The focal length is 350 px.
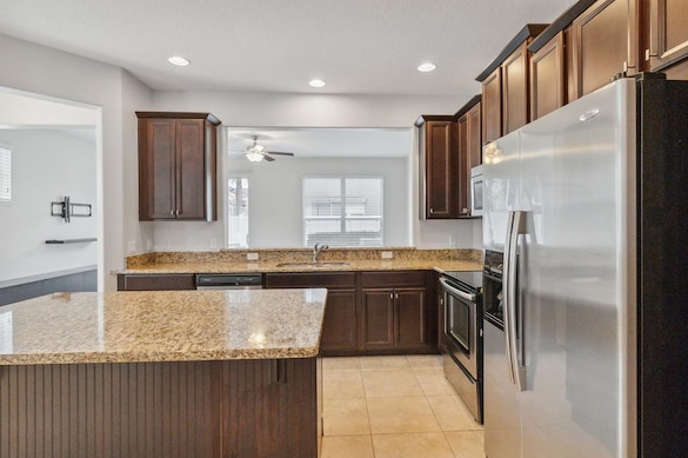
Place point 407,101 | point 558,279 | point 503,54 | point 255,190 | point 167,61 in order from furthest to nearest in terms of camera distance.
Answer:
point 255,190 → point 407,101 → point 167,61 → point 503,54 → point 558,279

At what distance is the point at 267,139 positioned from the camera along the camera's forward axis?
5.69 metres

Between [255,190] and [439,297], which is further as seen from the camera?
[255,190]

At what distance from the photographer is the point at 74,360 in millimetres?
1178

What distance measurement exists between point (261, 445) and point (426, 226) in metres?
3.14

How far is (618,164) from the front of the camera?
39.8 inches

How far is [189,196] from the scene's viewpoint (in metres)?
3.68

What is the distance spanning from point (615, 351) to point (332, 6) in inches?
95.7

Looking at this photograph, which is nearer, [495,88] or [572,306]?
[572,306]

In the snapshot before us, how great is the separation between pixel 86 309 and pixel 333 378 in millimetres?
1989

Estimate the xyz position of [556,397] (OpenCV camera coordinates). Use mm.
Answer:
(778, 614, 1268)

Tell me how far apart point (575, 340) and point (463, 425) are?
151 cm

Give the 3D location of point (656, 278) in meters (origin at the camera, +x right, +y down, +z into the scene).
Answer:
(0.91, 0.14, 1.01)

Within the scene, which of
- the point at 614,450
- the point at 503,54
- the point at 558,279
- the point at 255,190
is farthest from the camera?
the point at 255,190

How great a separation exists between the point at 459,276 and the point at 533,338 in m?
1.47

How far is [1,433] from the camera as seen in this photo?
137cm

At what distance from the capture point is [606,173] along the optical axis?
1048 millimetres

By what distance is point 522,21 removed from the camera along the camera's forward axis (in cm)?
250

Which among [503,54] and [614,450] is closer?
[614,450]

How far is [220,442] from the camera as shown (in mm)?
1366

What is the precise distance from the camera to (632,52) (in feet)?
4.54

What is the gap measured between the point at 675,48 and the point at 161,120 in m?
3.90

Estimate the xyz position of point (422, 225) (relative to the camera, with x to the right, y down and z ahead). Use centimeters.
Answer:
(92, -4, 410)
